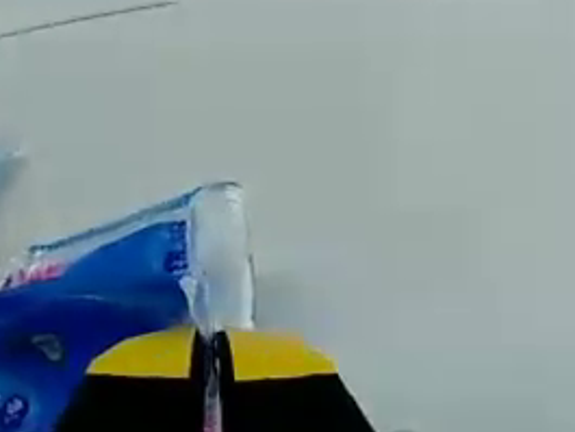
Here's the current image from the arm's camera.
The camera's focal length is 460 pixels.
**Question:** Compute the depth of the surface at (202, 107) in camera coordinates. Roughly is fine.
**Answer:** Its depth is about 0.28 m.

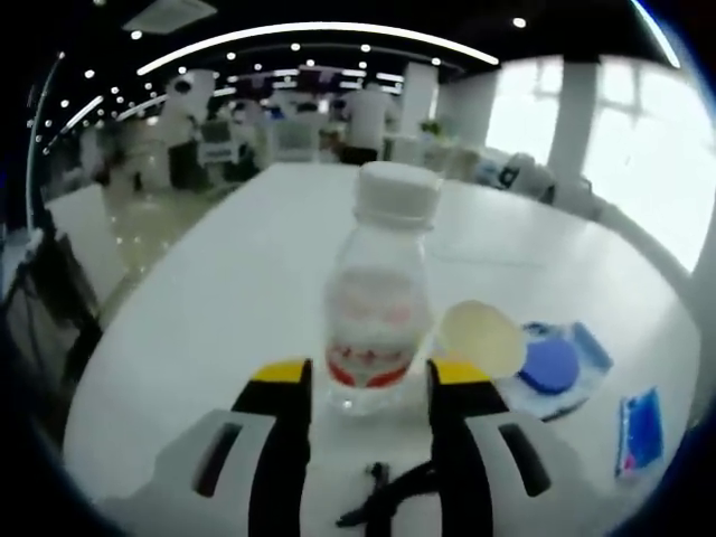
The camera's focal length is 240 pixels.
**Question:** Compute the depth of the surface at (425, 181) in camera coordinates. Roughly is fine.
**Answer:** Its depth is about 0.08 m.

